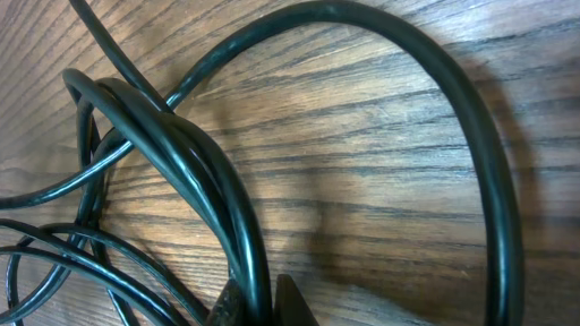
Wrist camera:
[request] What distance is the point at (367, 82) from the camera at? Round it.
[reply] ~9 cm.
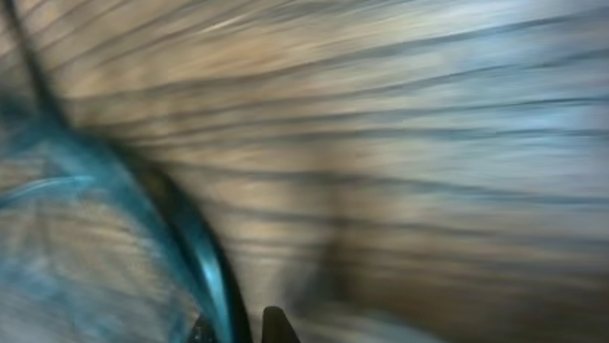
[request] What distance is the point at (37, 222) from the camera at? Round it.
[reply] ~18 cm.
